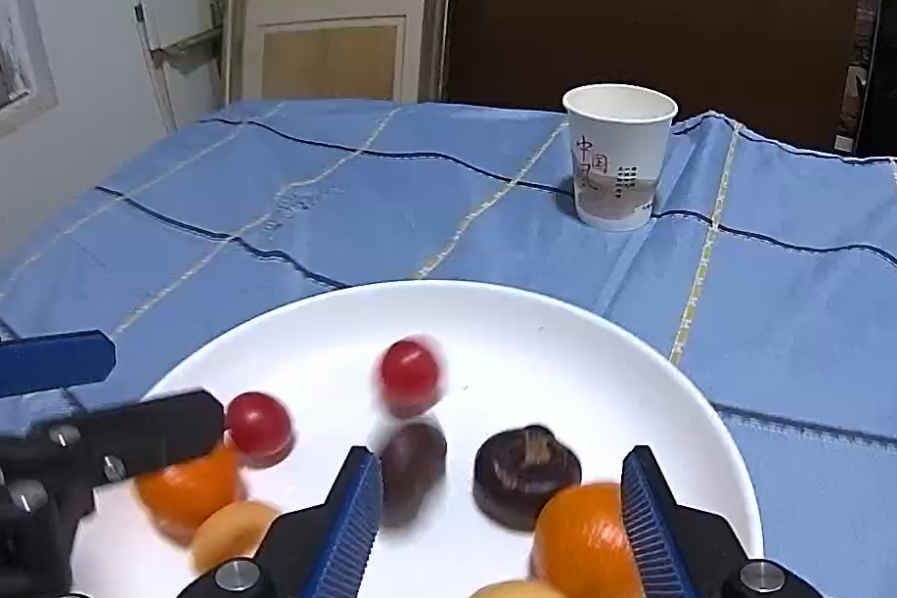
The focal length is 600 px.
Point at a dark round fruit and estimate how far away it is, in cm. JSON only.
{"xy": [524, 465], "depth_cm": 21.7}
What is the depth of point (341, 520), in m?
0.09
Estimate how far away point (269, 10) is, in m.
1.28
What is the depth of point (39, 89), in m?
0.99
